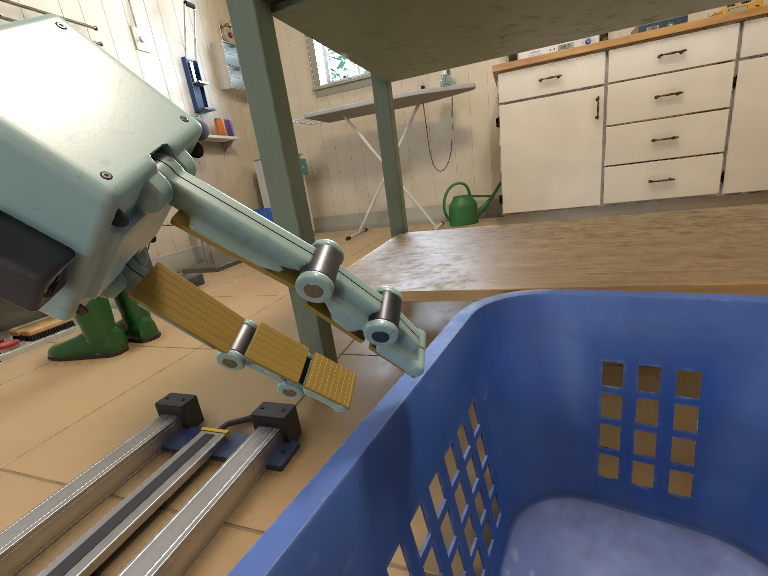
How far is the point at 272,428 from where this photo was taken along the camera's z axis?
2.047ft

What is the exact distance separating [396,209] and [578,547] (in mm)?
1016

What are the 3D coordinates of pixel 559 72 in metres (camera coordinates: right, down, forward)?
(0.914, -1.122, 1.930)

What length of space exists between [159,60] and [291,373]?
109.21 inches

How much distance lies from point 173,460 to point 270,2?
0.753 metres

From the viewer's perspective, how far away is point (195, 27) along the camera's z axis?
7.843 feet

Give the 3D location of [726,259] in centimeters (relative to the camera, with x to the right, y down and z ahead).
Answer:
(54.6, -4.5, 59.1)

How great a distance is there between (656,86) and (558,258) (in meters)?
1.756

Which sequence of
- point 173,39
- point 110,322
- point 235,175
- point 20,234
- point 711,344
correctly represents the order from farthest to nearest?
point 235,175 → point 173,39 → point 110,322 → point 711,344 → point 20,234

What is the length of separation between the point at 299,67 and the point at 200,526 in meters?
3.237

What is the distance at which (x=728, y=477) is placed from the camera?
0.385 m

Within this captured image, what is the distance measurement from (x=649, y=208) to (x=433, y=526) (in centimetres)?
236.2

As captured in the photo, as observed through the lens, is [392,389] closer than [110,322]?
Yes

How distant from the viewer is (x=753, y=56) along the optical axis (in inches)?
70.13

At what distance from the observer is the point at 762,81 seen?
1.700 m

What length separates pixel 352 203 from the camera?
3158 mm

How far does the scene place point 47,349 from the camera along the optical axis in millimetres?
1282

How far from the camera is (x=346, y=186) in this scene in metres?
3.126

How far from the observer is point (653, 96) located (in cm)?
184.0

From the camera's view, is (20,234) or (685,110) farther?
(685,110)

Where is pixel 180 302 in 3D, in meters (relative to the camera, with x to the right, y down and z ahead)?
(-0.135, 0.010, 0.247)

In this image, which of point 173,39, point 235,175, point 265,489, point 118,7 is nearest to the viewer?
point 265,489

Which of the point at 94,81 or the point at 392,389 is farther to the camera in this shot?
the point at 392,389
